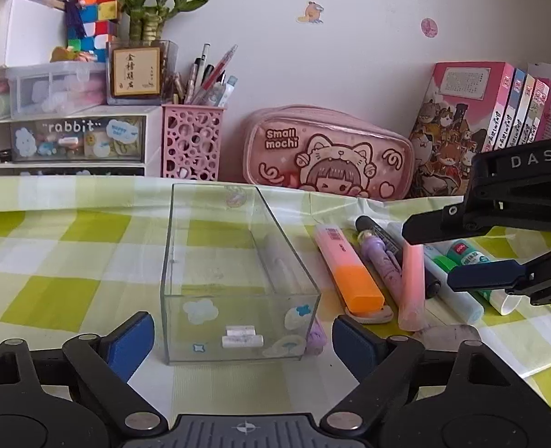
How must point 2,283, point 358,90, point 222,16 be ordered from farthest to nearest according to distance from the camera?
point 358,90, point 222,16, point 2,283

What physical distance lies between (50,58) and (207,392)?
36.2 cm

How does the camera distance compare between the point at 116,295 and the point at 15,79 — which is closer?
the point at 116,295

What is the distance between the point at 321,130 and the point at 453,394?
352 mm

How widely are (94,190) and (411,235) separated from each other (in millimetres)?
259

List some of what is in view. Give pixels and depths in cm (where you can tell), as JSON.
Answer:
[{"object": "clear plastic box", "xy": [237, 279]}, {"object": "pink pencil case", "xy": [329, 151], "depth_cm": 39.7}, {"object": "grey eraser", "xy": [445, 335], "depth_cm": 18.2}, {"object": "pink mesh pen holder", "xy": [191, 140]}]

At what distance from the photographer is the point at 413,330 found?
190mm

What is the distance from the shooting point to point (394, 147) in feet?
1.362

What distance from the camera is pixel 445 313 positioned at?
0.759ft

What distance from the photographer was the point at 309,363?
0.564 feet

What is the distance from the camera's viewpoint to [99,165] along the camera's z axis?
29.3 cm

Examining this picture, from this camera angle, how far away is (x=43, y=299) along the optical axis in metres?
0.177

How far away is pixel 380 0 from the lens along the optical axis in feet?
1.342

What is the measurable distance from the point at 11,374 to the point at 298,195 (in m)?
0.312

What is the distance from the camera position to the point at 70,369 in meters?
0.078

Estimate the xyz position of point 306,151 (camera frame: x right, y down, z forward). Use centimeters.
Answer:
(3.7, -8.4, 39.2)

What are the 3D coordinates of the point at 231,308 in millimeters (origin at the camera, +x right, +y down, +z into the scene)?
(-17, 34, 134)

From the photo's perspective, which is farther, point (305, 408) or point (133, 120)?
point (133, 120)
